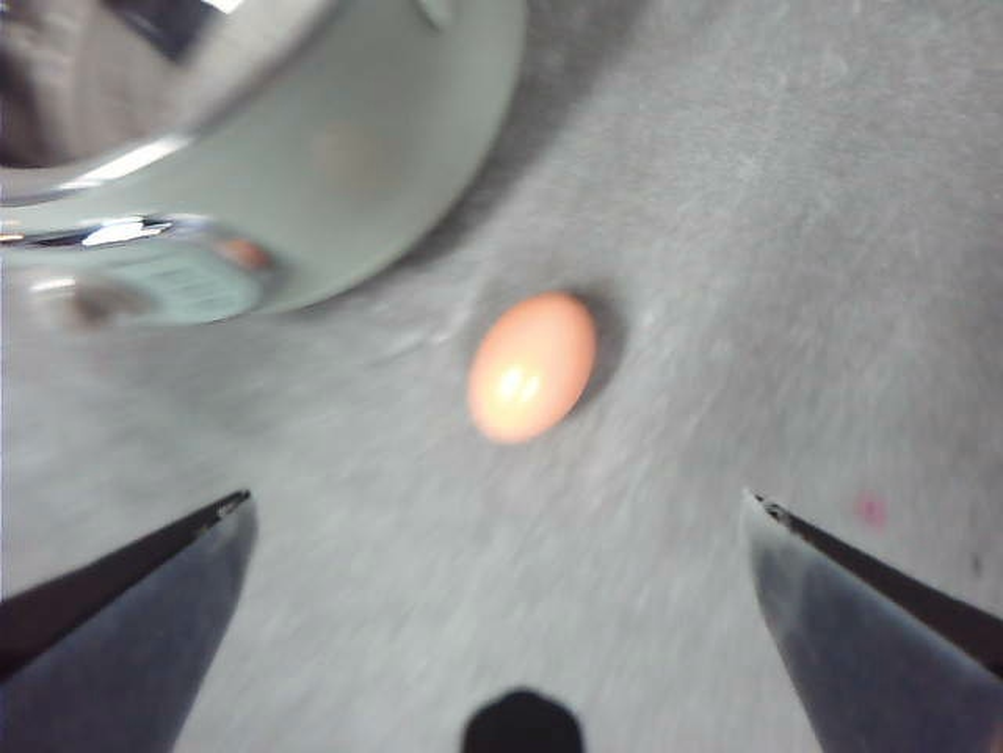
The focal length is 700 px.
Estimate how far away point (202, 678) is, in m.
0.111
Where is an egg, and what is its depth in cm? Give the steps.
Position in the image: (533, 366)
Endpoints: (495, 441), (568, 293)
Span in the image = √((568 - 495)² + (441 - 293)²) = 165 px
Actual span ≈ 6.3 cm
Distance = focal length · actual span / span in the image = 700 · 6.3 / 165 = 26.7 cm
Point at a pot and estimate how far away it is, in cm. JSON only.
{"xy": [362, 174], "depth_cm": 24.1}
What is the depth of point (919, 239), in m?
0.268
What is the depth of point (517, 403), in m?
0.262
